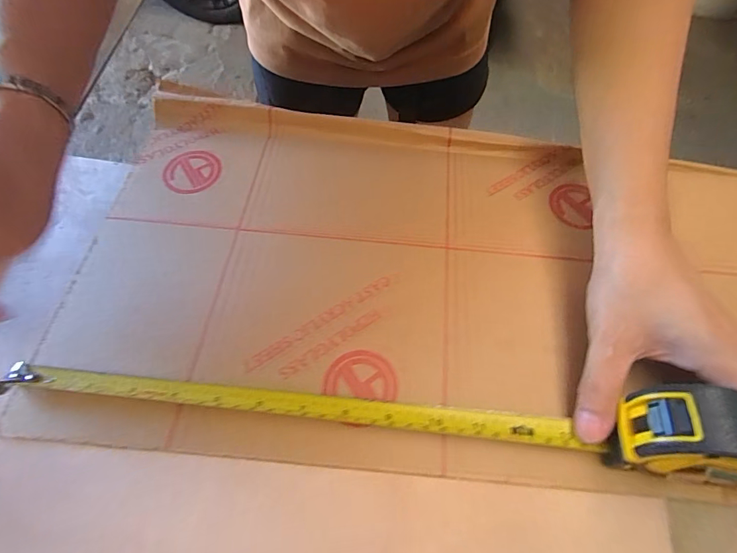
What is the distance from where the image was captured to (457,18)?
1.436 feet

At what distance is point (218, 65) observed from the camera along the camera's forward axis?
1663mm

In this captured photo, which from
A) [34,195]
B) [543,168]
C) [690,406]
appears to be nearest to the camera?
[690,406]

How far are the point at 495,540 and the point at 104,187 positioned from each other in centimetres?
36.9

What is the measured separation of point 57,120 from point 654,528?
409 mm

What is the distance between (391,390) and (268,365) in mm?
79

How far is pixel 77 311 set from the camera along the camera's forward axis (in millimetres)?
281

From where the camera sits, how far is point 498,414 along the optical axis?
240 millimetres

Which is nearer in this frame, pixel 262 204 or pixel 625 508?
pixel 625 508

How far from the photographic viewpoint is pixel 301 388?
25.3 cm

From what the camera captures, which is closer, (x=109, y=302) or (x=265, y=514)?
(x=265, y=514)

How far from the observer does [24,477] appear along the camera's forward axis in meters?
0.237

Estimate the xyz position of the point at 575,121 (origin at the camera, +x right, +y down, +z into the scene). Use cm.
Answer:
(79.4, -59.5, 149.5)

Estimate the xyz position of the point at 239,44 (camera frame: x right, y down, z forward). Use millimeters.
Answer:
(-522, -944, 1641)

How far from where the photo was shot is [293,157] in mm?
350

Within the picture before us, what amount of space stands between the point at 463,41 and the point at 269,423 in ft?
1.497

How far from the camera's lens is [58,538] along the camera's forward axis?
0.223 meters

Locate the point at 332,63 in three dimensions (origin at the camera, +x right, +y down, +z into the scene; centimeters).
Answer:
(-4.2, -25.0, 46.8)

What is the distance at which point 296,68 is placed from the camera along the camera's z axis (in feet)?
1.585

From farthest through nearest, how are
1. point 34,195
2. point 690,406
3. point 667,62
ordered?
1. point 667,62
2. point 34,195
3. point 690,406

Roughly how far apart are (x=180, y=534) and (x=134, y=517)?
2.7 centimetres

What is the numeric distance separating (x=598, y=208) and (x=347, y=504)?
0.234 metres
